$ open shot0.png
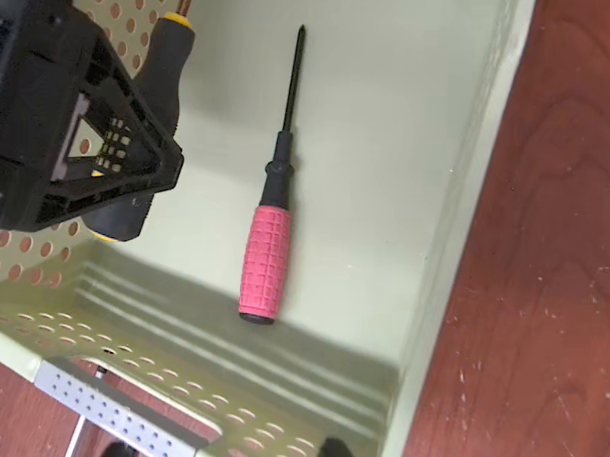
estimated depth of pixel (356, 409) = 26.0 centimeters
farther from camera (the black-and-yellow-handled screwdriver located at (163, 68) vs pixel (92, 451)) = Pixel (92, 451)
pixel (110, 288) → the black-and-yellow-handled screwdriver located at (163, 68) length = 15.1 centimeters
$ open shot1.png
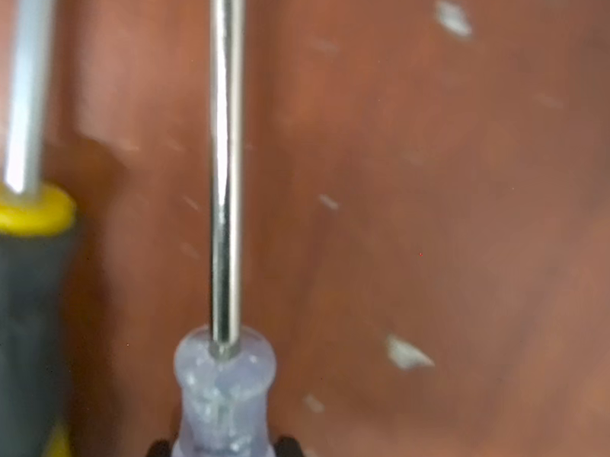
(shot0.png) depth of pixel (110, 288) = 30.0 centimeters
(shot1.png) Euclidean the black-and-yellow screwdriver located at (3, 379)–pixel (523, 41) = 8.9 centimeters
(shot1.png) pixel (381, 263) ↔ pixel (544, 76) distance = 3.7 centimeters
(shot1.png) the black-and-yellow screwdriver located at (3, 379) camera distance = 6.9 centimeters
